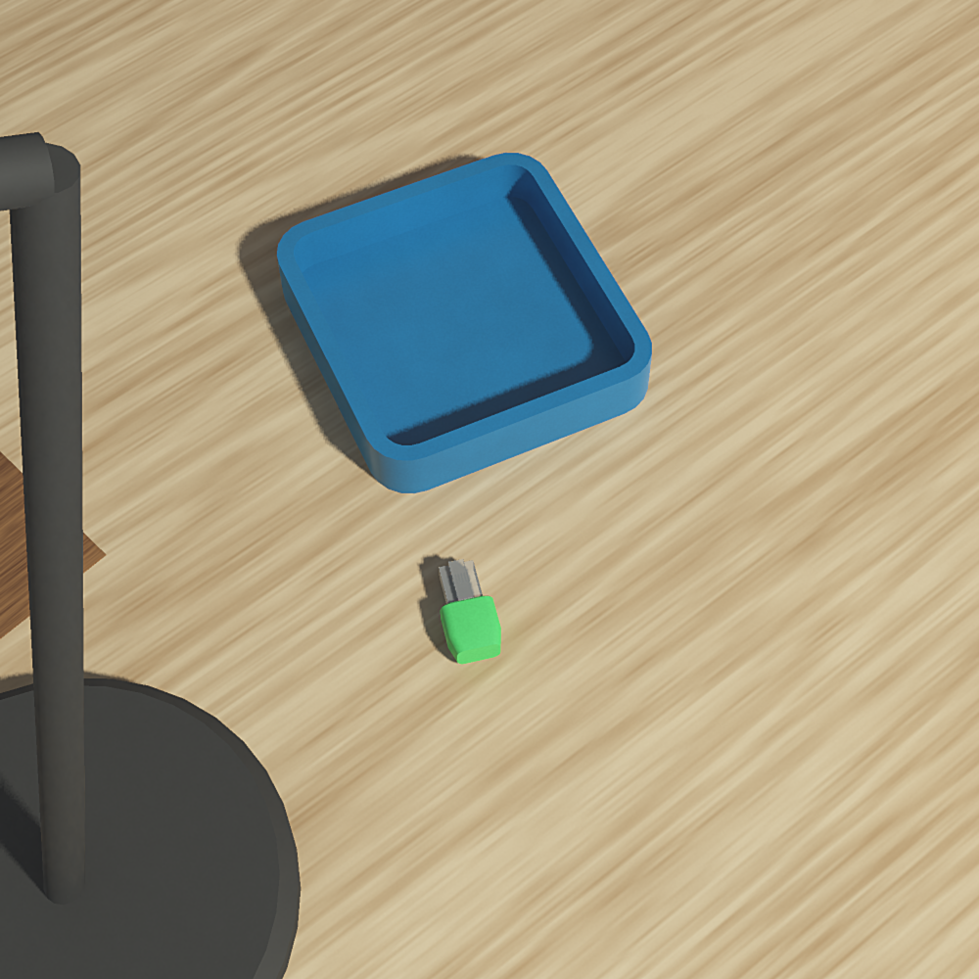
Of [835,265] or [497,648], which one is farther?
[835,265]

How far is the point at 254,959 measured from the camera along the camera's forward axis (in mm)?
526

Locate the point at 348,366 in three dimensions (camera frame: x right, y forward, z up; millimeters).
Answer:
(-49, 631, 42)

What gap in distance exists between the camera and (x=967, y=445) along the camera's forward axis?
2.091 feet

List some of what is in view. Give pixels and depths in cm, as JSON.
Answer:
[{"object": "tray", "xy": [463, 321], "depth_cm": 66.3}]

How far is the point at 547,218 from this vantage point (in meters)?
0.68

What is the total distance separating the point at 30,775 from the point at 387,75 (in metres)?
0.32

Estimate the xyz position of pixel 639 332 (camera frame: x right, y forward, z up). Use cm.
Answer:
(5.2, 63.7, 5.5)

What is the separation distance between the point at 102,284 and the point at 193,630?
15.0cm

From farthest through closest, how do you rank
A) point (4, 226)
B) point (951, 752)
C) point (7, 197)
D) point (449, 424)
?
point (4, 226) → point (449, 424) → point (951, 752) → point (7, 197)

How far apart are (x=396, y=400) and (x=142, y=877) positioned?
7.58 inches

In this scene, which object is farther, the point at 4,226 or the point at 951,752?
the point at 4,226

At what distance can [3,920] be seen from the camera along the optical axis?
533mm

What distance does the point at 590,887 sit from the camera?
1.822 ft

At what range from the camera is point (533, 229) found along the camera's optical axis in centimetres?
68.5

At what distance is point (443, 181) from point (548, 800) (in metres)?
0.24

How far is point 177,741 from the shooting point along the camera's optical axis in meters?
0.56

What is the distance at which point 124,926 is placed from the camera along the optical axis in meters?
0.53
